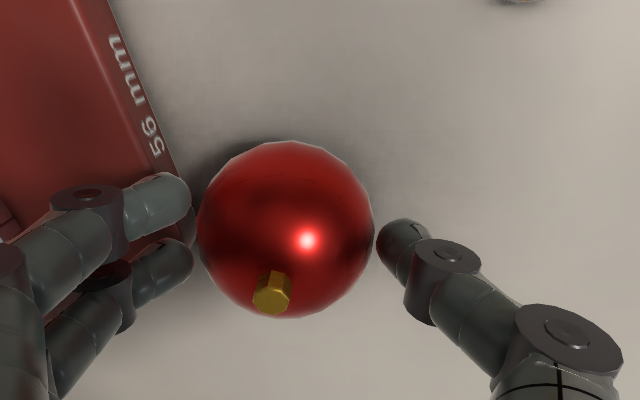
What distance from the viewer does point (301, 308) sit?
0.11 meters

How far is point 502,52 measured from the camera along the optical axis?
128mm

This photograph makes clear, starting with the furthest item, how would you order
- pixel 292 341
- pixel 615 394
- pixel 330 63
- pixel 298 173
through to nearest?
pixel 292 341
pixel 330 63
pixel 298 173
pixel 615 394

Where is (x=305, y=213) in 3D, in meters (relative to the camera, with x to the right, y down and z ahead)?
(-0.004, 0.004, 0.103)

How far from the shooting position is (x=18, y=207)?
0.14 metres

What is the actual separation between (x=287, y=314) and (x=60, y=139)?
95 mm

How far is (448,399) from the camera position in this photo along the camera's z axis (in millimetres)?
211

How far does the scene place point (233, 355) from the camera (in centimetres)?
20.2

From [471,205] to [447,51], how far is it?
61 millimetres

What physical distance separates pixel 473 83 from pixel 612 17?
4.5 cm

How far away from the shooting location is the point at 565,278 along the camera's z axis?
6.69 inches

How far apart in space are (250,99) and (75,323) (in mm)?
88

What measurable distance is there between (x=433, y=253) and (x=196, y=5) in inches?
4.27

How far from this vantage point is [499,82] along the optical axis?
5.23 inches

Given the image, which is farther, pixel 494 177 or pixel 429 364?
pixel 429 364

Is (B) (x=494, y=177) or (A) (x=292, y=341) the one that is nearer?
(B) (x=494, y=177)

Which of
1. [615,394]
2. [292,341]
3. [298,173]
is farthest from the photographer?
[292,341]

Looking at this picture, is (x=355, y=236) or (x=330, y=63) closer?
(x=355, y=236)

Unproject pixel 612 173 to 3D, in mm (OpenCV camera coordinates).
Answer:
(112, -10, 146)

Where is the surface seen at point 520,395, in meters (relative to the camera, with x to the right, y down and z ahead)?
(0.034, 0.033, 0.066)

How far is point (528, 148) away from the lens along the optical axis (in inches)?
5.64

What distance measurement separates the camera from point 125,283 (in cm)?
10.4

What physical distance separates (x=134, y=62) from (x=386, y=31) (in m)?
0.09
